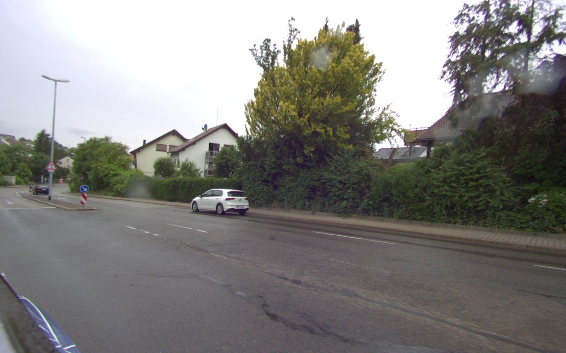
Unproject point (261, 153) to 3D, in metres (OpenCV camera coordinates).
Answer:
(-1.15, -1.46, 20.48)

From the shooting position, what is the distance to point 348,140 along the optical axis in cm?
1835

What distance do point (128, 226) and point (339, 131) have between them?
11.4m

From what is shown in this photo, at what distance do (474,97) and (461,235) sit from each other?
564cm

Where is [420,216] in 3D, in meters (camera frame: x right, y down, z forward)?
(6.21, 1.77, 12.88)

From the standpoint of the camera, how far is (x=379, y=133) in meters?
20.6

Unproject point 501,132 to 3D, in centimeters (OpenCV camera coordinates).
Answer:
(897, -169, 1183)

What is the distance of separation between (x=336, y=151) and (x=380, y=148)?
237 cm

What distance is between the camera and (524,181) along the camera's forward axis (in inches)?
461

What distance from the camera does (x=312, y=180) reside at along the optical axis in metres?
17.5

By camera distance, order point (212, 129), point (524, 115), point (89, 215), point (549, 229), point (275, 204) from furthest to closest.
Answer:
point (212, 129) > point (275, 204) > point (89, 215) > point (524, 115) > point (549, 229)

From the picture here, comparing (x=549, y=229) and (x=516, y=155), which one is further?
(x=516, y=155)

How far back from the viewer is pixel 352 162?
1579 centimetres

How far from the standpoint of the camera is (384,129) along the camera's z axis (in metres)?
19.2

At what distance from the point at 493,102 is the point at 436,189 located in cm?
473

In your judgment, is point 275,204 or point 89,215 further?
point 275,204

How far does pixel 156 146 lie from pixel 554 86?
59325 millimetres

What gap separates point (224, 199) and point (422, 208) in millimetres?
9784

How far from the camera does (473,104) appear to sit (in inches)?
479

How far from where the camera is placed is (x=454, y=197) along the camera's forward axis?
12.0m

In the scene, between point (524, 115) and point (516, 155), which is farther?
point (516, 155)

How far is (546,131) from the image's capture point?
39.1 feet

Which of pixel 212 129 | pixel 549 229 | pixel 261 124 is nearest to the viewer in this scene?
pixel 549 229
